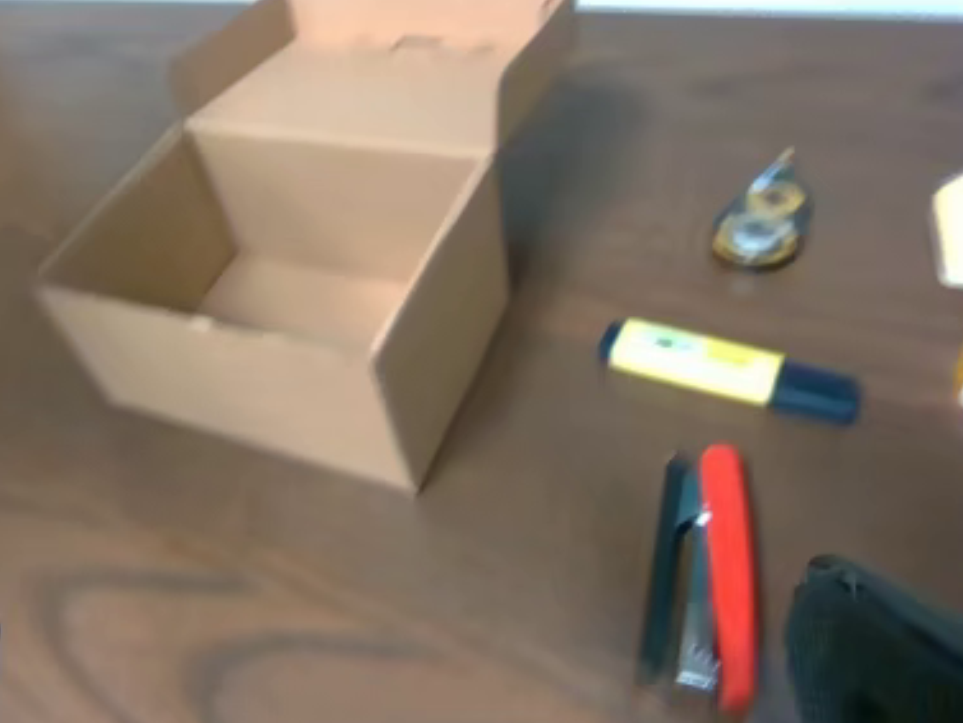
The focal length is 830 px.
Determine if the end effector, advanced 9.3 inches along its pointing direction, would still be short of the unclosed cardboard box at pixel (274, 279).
Yep.
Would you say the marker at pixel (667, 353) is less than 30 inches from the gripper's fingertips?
Yep.
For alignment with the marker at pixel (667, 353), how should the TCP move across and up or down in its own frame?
5.4 inches to the right; 4.3 inches down.
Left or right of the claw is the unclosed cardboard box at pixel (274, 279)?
Left.
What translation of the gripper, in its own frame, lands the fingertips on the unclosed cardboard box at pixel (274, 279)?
2.7 inches to the left; 4.7 inches down; 16.2 inches forward.
